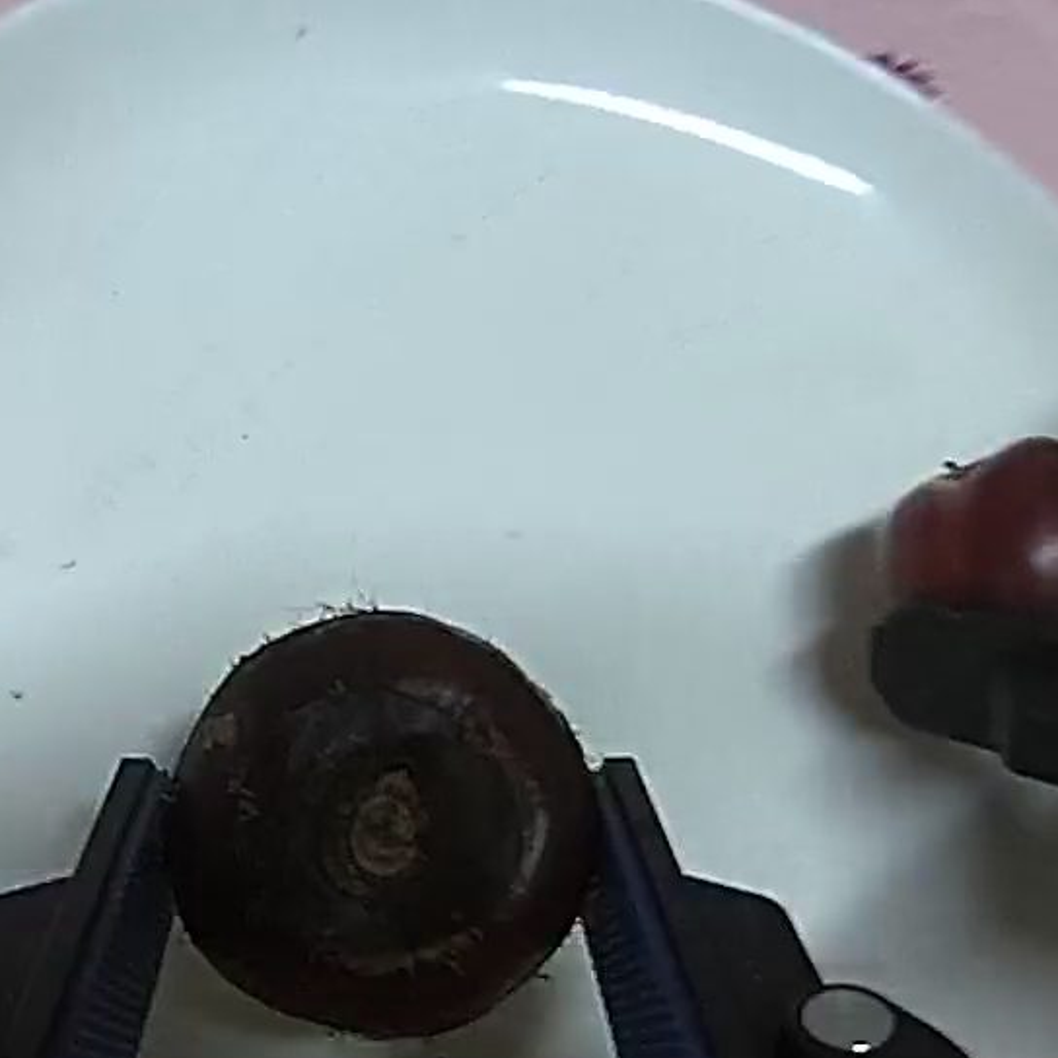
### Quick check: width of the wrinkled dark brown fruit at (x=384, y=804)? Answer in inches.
My estimate is 1.6 in.

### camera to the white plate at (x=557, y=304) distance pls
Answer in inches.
I'd say 8.0 in.

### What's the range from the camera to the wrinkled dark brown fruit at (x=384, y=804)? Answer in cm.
Somewhere near 11.3 cm.

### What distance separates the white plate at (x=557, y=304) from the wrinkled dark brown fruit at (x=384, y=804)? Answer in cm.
Around 11.4 cm.

